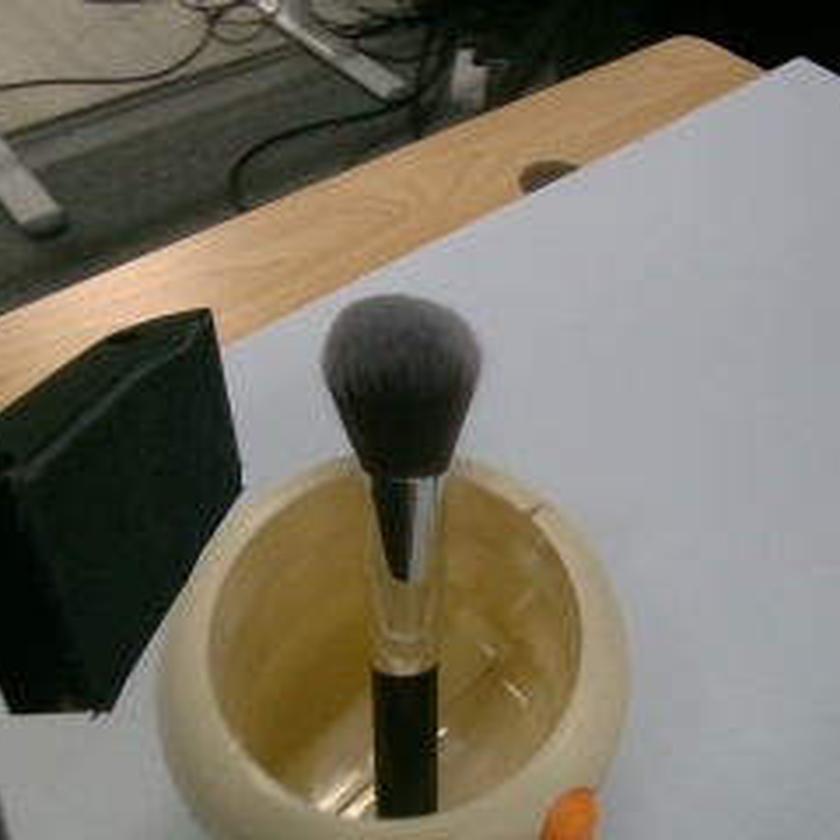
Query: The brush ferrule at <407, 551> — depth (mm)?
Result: 165
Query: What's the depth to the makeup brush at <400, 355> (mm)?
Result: 156
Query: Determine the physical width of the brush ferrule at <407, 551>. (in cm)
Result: 1.7
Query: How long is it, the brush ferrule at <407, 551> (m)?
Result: 0.043
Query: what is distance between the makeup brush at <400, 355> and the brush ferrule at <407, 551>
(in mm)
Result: 43
